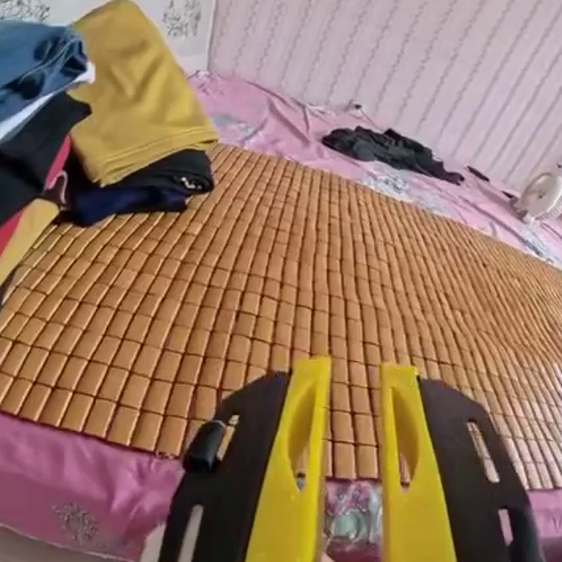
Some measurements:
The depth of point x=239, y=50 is 1.9 m.
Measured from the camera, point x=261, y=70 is 1.9 m away.
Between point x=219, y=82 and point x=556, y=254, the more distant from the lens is point x=219, y=82.
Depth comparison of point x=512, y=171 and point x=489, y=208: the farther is point x=512, y=171.
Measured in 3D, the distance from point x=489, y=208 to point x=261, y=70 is 1.4 m.
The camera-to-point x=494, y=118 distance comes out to 1.9 m.
